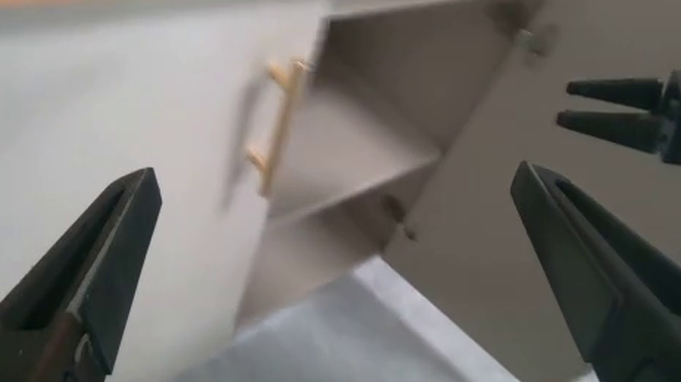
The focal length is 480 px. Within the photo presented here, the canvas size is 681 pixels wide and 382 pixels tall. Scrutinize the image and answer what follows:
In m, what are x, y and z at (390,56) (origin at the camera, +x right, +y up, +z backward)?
(0.084, 0.231, -0.841)

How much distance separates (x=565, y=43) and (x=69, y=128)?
1.903 feet

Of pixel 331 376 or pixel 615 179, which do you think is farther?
pixel 331 376

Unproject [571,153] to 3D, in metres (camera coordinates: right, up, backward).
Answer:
(0.312, 0.050, -0.678)

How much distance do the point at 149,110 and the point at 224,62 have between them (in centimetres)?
5.9

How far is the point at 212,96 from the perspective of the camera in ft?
1.093

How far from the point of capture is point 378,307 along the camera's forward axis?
3.392 feet

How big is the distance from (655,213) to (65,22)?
0.674 meters

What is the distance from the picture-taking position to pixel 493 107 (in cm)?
72.8

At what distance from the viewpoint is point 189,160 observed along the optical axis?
0.364 m

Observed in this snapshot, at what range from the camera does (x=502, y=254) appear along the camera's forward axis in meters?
0.816

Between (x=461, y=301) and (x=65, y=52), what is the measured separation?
2.694ft

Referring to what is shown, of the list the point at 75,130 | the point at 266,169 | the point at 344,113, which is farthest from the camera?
the point at 344,113

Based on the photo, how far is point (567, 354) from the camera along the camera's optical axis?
81.7cm

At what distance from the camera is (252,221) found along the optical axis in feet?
1.659

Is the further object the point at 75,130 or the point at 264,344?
the point at 264,344

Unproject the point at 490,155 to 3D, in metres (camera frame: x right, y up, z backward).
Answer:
(0.229, 0.055, -0.761)

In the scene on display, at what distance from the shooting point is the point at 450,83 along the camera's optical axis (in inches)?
30.27

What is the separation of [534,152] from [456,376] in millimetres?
514

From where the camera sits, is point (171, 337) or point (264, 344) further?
point (264, 344)

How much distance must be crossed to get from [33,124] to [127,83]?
56mm

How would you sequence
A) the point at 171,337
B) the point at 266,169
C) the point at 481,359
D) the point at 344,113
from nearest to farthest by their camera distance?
the point at 266,169 → the point at 171,337 → the point at 344,113 → the point at 481,359

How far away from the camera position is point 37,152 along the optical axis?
0.867 feet
